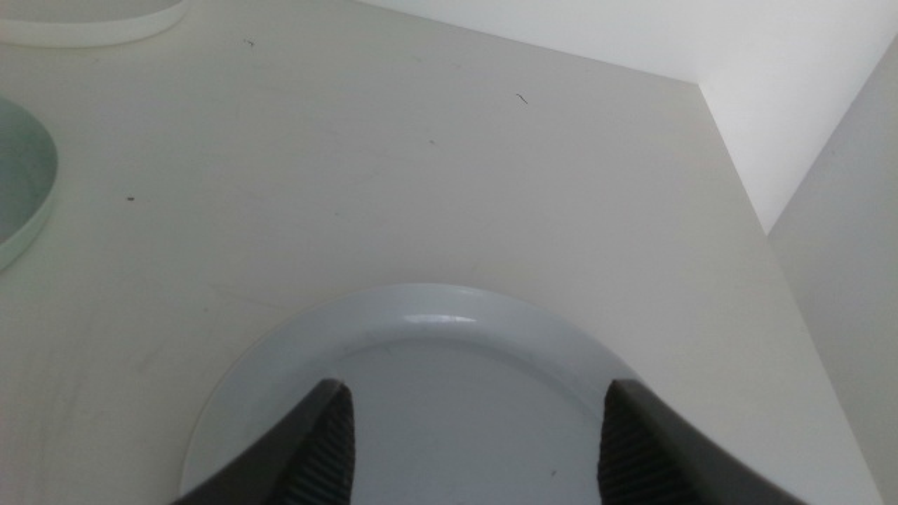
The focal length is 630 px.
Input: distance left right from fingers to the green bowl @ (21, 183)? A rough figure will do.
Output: Left: 22cm
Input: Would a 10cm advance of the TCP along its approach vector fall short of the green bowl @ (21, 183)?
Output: Yes
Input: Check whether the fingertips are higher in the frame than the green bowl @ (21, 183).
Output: No
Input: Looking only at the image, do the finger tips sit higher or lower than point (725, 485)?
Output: Higher
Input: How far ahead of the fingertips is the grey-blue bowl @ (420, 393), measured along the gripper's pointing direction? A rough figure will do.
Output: 13cm
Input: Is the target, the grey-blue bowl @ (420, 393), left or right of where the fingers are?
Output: Left
